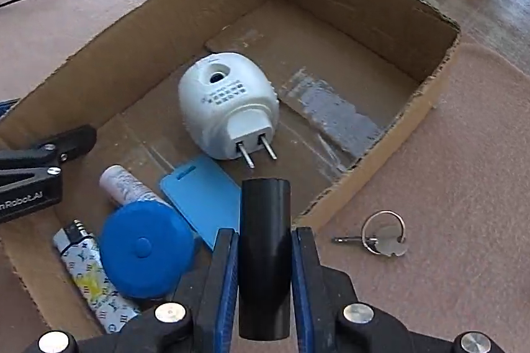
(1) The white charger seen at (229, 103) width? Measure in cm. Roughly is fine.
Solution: Best guess: 5 cm.
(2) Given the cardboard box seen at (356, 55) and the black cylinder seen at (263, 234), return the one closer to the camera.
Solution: The closer one is the black cylinder.
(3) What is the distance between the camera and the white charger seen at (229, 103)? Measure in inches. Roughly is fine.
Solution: About 8 in.
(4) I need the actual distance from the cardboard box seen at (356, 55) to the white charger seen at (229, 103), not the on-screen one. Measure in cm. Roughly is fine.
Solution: Estimated: 12 cm.
